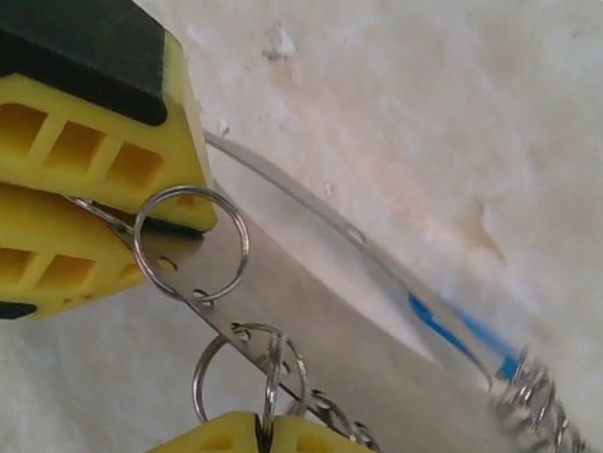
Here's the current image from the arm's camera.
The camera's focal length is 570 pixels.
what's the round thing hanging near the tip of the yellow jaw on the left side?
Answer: it's a silver metal split ring, like a key ring.
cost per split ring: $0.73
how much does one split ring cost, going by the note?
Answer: $0.73 per ring
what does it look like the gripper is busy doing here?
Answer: handling metal rings on a holed metal strip
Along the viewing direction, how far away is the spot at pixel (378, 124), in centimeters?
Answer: 22.8 cm
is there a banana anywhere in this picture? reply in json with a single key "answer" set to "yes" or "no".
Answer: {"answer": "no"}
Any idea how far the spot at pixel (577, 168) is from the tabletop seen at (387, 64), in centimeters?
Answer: 7.9 cm
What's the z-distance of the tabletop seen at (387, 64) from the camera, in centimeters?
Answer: 22.5 cm
